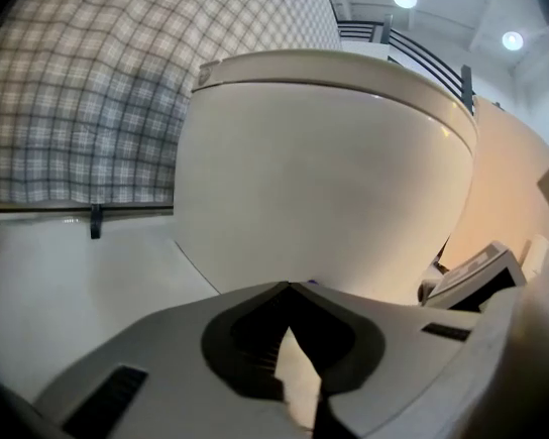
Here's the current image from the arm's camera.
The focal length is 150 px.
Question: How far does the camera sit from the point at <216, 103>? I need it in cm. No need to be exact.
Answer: Roughly 25 centimeters from the viewpoint.

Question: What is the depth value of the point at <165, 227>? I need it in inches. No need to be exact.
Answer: Its depth is about 18 inches.

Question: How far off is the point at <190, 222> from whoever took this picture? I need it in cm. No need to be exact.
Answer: I'd estimate 35 centimeters.

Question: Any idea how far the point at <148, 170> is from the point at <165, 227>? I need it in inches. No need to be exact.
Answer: Straight line: 8 inches.

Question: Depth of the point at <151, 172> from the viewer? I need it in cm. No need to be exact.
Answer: I'd estimate 41 centimeters.

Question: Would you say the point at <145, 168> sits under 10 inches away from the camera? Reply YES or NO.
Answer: NO

